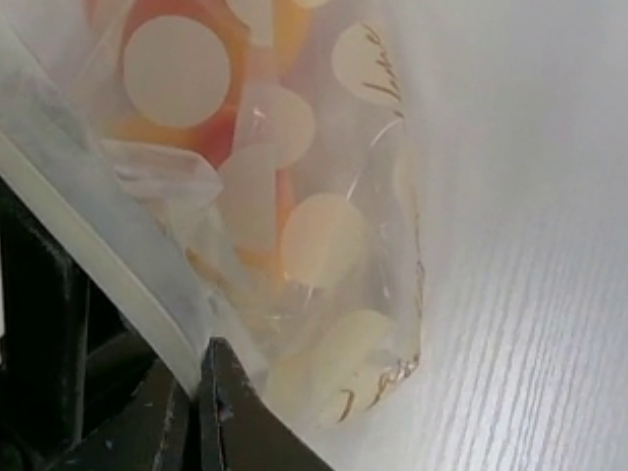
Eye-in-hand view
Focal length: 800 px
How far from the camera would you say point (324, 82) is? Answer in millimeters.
294 mm

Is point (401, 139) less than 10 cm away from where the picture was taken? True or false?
false

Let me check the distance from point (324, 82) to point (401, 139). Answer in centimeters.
3.5 cm

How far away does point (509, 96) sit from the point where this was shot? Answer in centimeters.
29.8 cm

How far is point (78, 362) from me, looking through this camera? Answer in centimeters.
14.2 cm

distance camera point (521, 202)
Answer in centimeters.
29.7 cm

